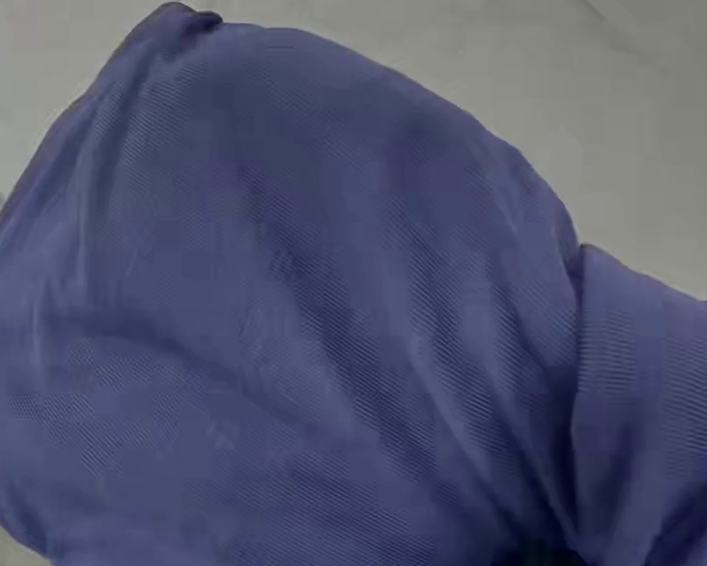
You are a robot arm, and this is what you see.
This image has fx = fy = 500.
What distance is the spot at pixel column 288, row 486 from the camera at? 10.1 cm
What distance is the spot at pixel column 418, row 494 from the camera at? 9.3 cm
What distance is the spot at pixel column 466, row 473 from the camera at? 9.1 cm
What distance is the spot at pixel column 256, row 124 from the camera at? 12.0 cm
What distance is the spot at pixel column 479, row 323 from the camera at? 9.3 cm
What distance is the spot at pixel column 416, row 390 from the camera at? 9.6 cm
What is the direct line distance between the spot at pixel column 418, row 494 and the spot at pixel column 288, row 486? 2.8 cm
